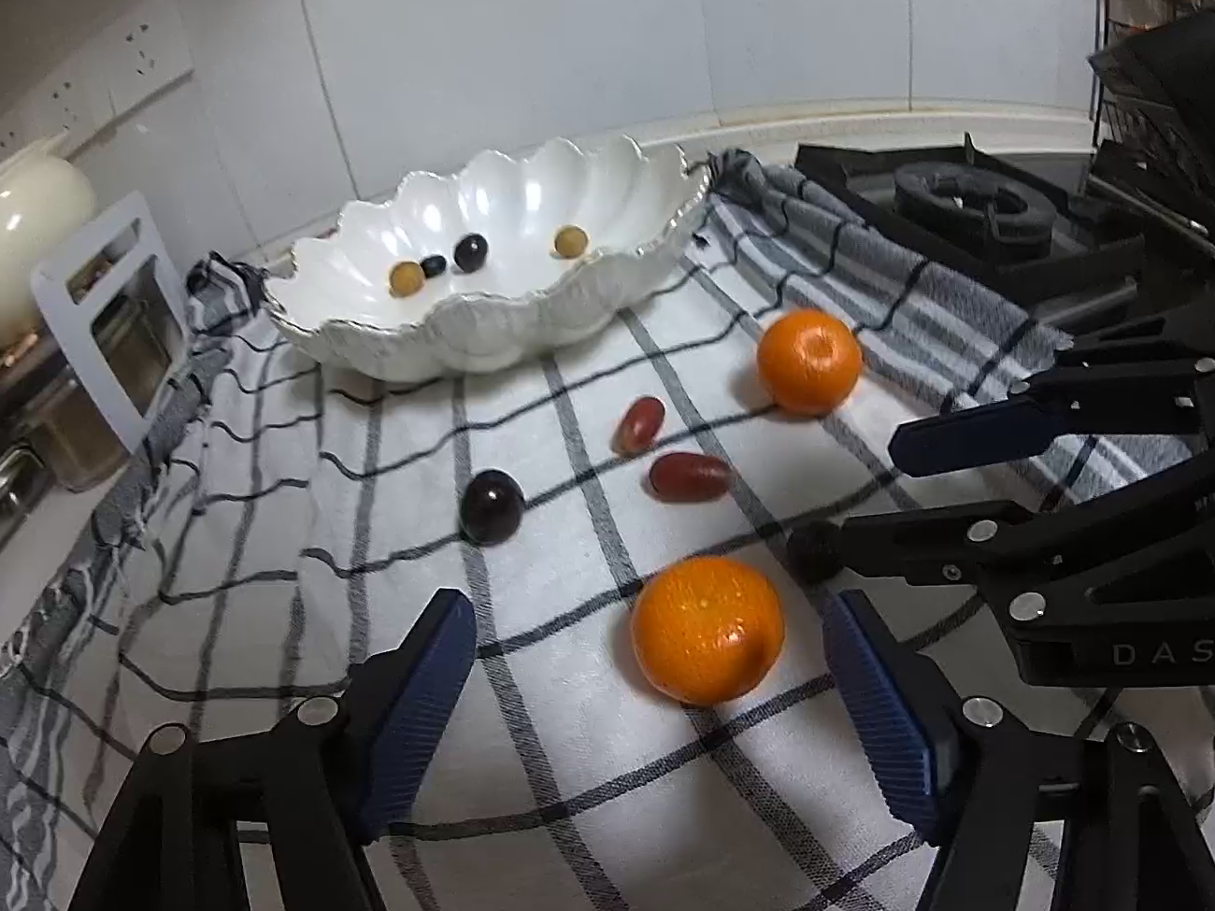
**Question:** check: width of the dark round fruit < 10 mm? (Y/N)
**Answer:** N

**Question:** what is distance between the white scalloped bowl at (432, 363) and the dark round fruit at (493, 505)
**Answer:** About 91 mm

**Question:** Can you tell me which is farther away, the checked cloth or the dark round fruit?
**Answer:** The dark round fruit

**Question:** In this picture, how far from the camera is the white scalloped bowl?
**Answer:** About 261 mm

